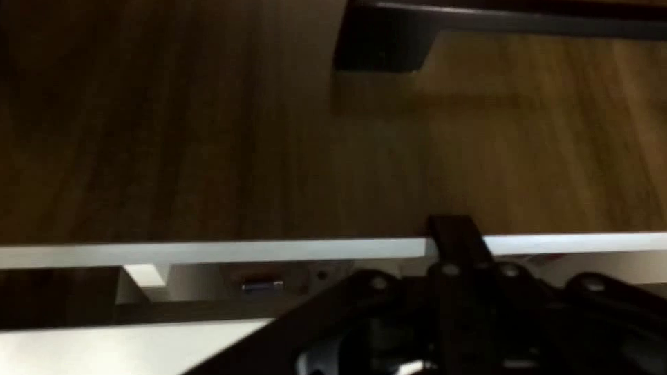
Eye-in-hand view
Need depth of the spot at (x=466, y=206) from the camera. (in centimetres) Answer in JSON.
Answer: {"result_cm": 17.9}
Measure the straight-line distance from the spot at (x=462, y=224) to the spot at (x=333, y=224). (in centimetres) Answer in JSON.
Answer: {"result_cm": 4.3}
Give the depth of the spot at (x=462, y=224) relative to the camera. (in centimetres) Answer in JSON.
Answer: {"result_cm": 15.6}
Please tell me whether the spot at (x=583, y=237) or the spot at (x=379, y=371) is farther from the camera. Answer in JSON.
Answer: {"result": "spot at (x=583, y=237)"}
What's the range from the camera to the spot at (x=489, y=333)? (in centimetres) Answer in JSON.
Answer: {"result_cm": 9.3}
